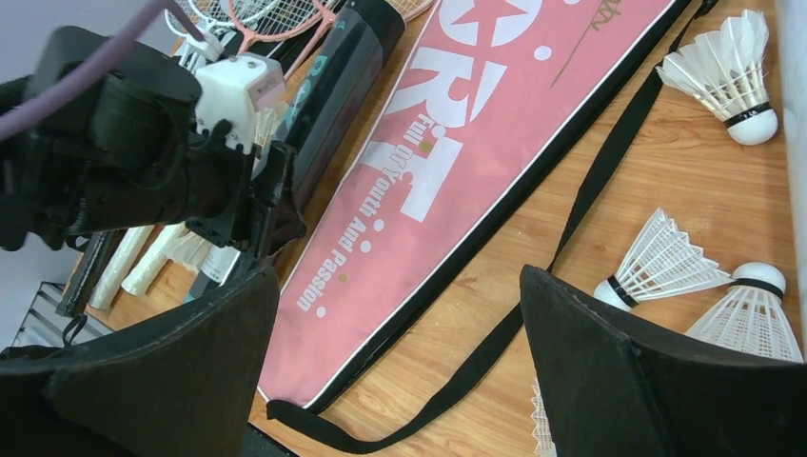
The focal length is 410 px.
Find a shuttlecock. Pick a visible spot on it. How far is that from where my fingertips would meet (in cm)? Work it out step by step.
Where the fingertips would meet: at (382, 275), depth ≈ 14.9 cm
Shuttlecock: at (713, 70), depth ≈ 27.9 cm
Forward = object depth - fingertip depth = 27.9 - 14.9 = 13.0 cm
Right of the fingertips ≈ 22.3 cm
Down from the fingertips ≈ -12.5 cm
Total distance = √(forward² + right² + down²) = √(13.0² + 22.3² + (-12.5)²) = 28.7 cm
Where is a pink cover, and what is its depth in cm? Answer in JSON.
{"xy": [514, 57], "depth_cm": 38.6}
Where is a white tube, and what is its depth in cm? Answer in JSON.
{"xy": [122, 252], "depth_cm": 53.5}
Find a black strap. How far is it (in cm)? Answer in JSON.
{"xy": [295, 416], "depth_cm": 36.0}
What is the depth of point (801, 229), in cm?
25.0
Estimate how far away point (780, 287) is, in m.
0.250
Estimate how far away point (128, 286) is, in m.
0.511
